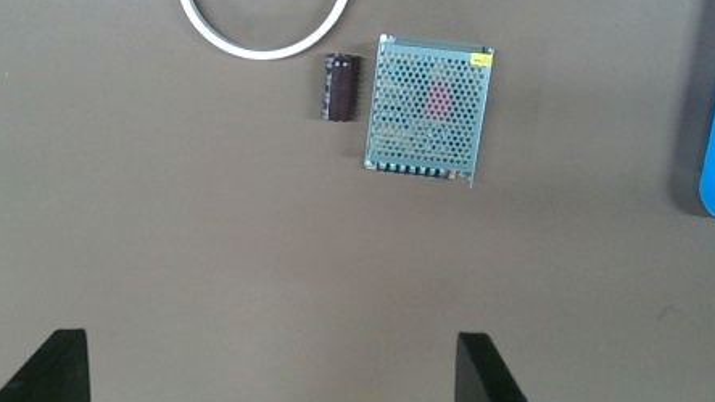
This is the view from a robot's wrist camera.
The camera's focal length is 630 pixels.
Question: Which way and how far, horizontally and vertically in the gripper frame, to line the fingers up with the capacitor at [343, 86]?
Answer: Right by 1.6 inches, up by 2.6 inches.

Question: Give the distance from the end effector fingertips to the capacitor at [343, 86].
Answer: 16.9 inches.

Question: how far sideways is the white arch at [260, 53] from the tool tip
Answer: Left by 1.5 inches.

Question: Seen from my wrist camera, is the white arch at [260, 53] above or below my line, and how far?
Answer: Up by 3.8 inches.

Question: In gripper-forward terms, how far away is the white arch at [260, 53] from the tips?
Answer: 16.7 inches.

